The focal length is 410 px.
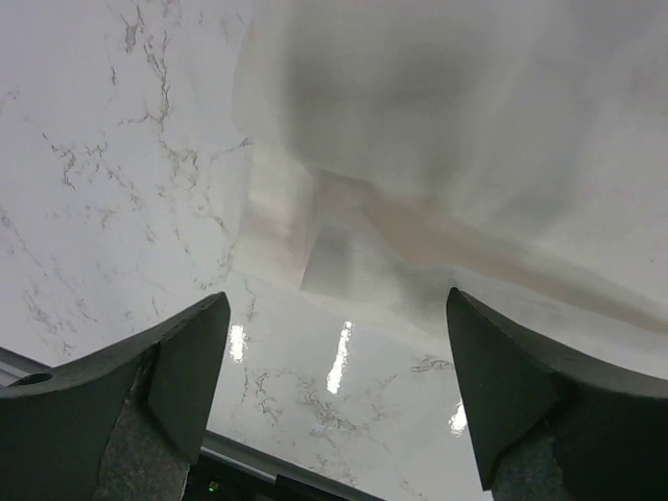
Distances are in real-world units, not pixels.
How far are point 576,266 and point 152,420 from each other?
15.5 centimetres

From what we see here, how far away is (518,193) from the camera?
6.00 inches

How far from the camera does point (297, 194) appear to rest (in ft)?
0.599

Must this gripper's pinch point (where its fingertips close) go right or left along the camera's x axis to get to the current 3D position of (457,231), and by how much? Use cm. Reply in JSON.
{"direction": "right", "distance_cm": 5.0}

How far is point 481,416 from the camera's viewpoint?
0.113 metres

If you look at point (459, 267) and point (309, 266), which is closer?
point (459, 267)

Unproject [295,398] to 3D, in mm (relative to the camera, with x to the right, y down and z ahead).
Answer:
(-28, 94, 262)

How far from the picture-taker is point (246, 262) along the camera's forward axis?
0.700 feet

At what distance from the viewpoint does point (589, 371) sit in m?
0.078

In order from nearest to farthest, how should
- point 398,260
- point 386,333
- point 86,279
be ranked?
1. point 398,260
2. point 386,333
3. point 86,279

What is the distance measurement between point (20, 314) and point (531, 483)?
37.4 cm

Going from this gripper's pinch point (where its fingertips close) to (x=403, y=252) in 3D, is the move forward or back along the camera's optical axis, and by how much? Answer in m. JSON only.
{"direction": "forward", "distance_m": 0.031}

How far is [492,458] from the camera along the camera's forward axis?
10.6 cm

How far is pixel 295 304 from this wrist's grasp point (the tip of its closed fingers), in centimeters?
7.3

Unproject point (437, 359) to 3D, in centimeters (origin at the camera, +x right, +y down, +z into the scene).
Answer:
(5.0, 5.4, 20.7)

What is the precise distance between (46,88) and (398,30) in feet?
0.562

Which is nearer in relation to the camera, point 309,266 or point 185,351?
point 185,351

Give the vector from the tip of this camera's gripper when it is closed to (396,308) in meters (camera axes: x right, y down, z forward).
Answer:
(0.029, 0.009, 0.049)

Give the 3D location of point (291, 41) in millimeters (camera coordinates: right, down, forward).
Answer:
(-18, -77, 149)

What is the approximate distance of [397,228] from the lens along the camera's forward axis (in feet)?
0.576

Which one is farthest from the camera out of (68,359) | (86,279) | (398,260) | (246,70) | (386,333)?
(68,359)

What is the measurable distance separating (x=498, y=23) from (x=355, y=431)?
233mm

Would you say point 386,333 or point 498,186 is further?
point 386,333

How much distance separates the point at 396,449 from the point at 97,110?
0.252m

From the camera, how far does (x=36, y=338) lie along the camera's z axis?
0.331 metres

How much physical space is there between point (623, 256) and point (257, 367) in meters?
0.204

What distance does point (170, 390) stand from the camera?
0.325 feet
